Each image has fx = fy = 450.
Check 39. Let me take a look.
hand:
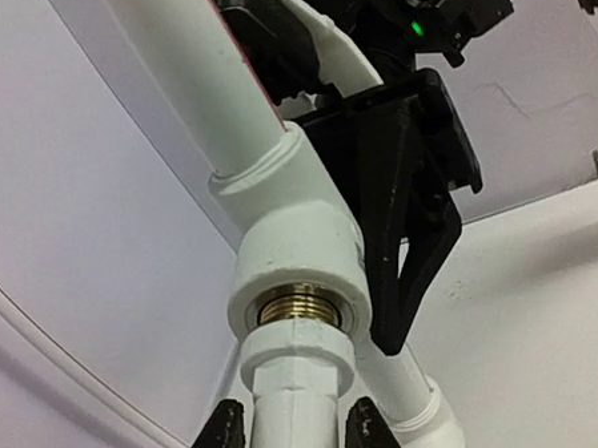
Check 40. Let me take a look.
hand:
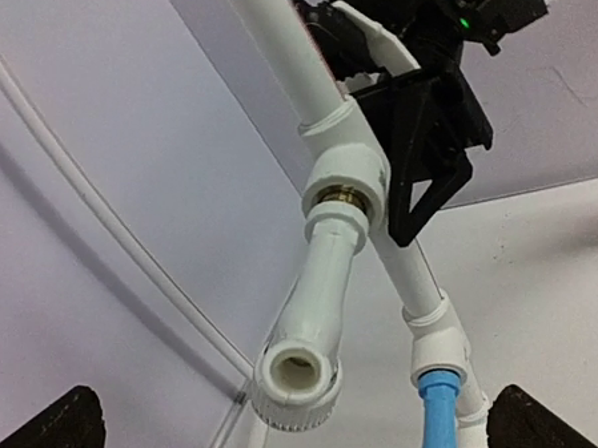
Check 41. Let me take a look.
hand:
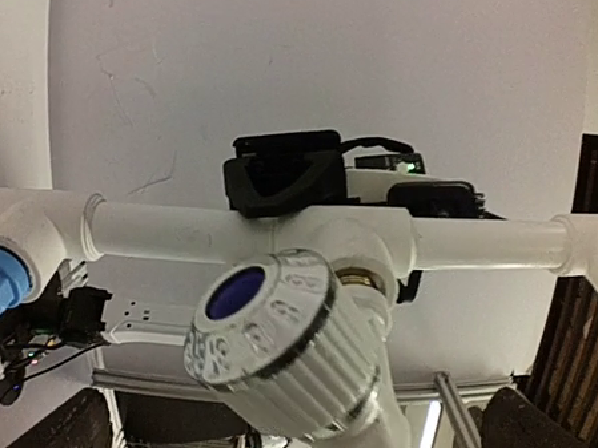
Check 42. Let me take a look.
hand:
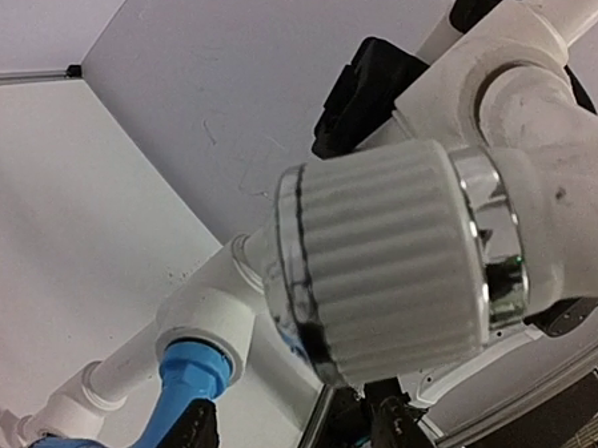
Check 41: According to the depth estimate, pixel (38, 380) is 65 cm from the camera.
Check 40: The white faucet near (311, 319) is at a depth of 14 cm.
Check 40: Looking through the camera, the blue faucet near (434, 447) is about 24 cm away.
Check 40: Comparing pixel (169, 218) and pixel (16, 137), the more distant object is pixel (169, 218).
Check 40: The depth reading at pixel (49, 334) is 58 cm.
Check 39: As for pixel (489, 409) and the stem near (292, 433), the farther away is pixel (489, 409).
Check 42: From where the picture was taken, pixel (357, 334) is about 9 cm away.
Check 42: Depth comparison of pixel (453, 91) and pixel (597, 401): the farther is pixel (597, 401).
